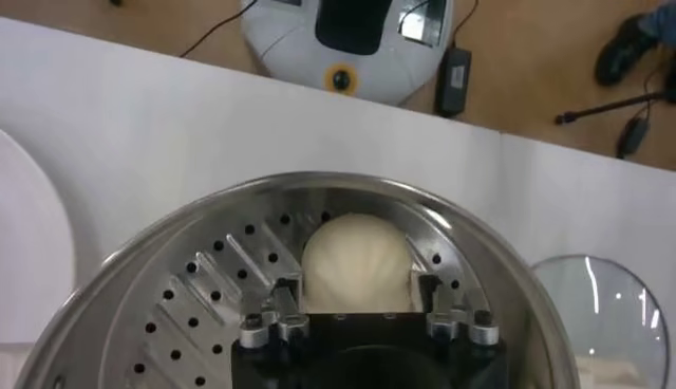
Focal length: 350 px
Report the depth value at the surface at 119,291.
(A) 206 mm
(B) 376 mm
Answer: A
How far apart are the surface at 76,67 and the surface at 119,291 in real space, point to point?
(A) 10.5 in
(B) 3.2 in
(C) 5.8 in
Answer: A
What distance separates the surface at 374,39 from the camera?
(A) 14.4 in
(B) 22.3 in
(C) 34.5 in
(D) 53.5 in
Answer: C
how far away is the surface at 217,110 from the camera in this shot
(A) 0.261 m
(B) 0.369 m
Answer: B
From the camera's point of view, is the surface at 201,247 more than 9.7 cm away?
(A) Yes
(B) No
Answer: A
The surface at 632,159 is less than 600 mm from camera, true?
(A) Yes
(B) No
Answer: B
